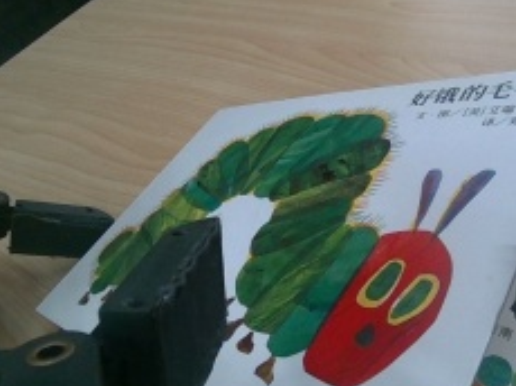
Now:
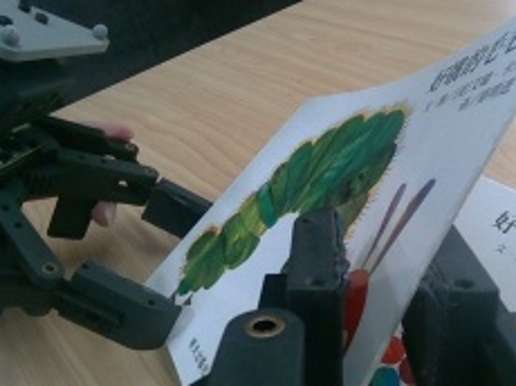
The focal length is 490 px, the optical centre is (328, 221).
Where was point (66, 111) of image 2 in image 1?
out of view
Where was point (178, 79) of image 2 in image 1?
[38, 68]
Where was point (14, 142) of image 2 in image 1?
out of view
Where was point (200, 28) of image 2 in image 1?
[65, 10]
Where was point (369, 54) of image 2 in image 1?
out of view
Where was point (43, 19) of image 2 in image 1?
moved
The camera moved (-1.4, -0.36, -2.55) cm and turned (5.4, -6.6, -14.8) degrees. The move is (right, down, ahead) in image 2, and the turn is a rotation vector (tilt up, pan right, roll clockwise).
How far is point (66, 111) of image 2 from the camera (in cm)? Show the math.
Same point in image 1: out of view, so can't triangulate
Estimated depth ≈ 44.1 cm
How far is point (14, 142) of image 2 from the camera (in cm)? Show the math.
Same point in image 1: out of view, so can't triangulate
Estimated depth ≈ 20.3 cm
